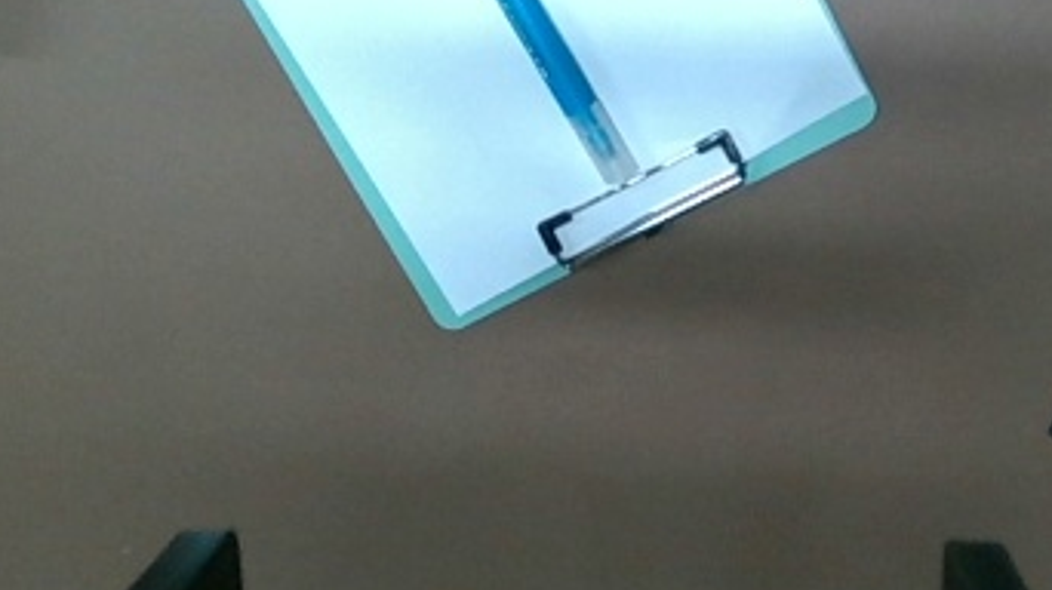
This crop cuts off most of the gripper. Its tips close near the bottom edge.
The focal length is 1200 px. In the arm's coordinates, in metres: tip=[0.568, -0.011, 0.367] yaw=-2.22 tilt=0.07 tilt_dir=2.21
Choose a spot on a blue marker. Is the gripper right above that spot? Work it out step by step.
Blue marker: pixel (536, 44)
Where the gripper would land: (664, 118)
Offset right in the image ≈ -0.052 m
Offset up in the image ≈ 0.034 m
Image right, in the arm's axes = (cos(yaw), sin(yaw)) = (cos(-2.22), sin(-2.22)) = (-0.605, -0.797)
Image up, in the arm's axes = (-sin(yaw), cos(yaw)) = (0.797, -0.605)
Move = offset right · image right + offset up · image up = -0.052 · (-0.605, -0.797) + 0.034 · (0.797, -0.605) = (0.059, 0.021) m
New position = tip + move = (0.568, -0.011) + (0.059, 0.021) = (0.627, 0.010) m
Length of the move = √(0.059² + 0.021²) = 0.063 m
Lined up (within 0.02 m)? 0.063 ≥ 0.02, so no
